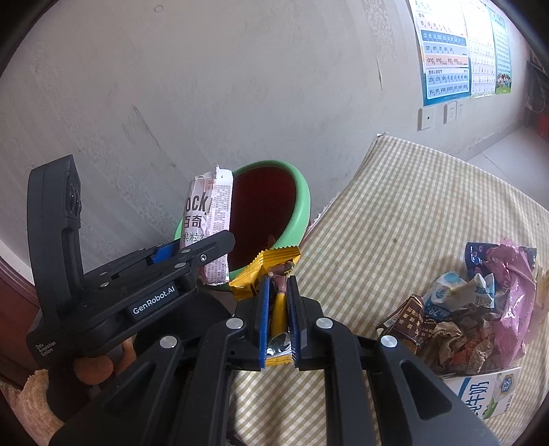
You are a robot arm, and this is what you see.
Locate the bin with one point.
x=302, y=213
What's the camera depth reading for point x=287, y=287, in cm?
10.7 cm
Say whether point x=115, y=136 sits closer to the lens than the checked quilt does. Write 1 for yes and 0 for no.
I'd need a view that shows the checked quilt, and this one doesn't.
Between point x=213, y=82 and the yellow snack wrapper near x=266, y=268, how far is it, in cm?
41.9 cm
